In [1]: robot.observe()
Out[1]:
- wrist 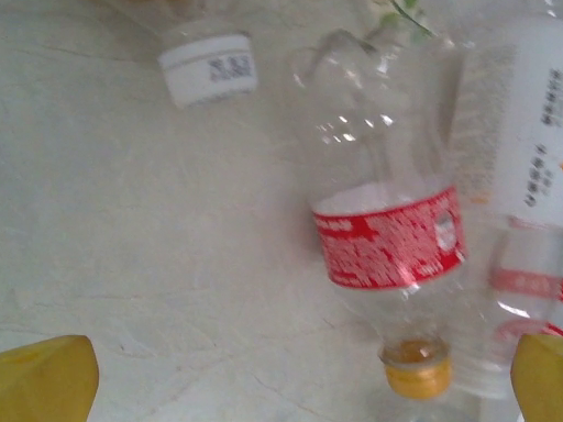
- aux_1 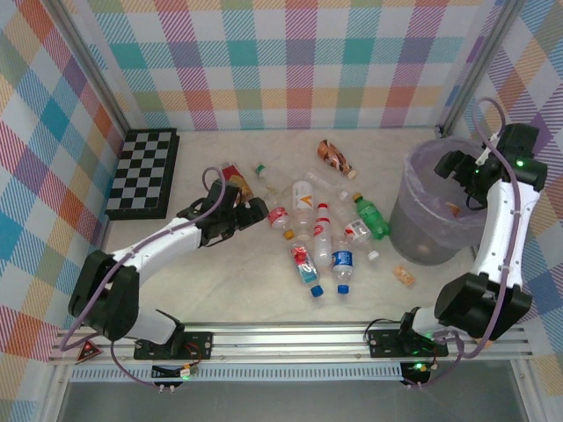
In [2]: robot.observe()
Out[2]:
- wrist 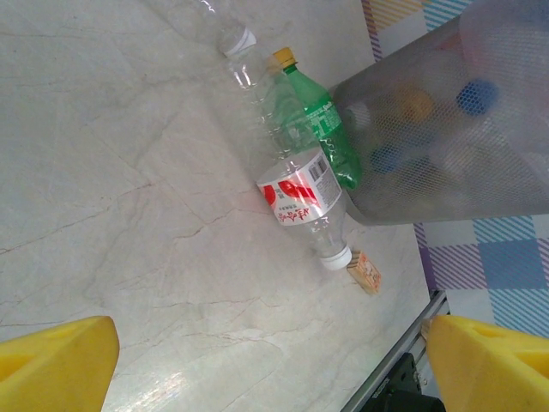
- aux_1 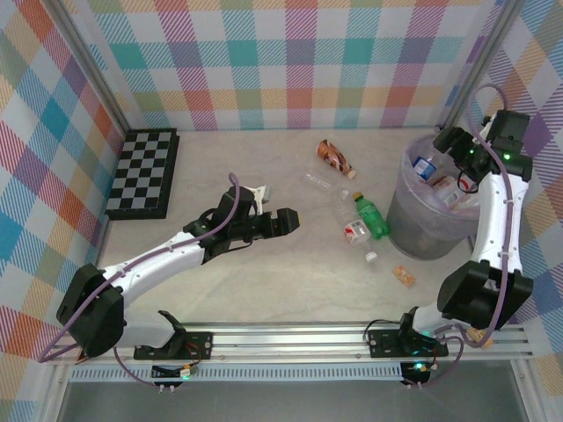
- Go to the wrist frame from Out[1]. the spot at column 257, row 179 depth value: 7.6 inches.
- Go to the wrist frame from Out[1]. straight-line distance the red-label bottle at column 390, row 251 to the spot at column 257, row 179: 2.7 inches.
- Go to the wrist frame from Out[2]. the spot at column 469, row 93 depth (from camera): 12.0 inches.
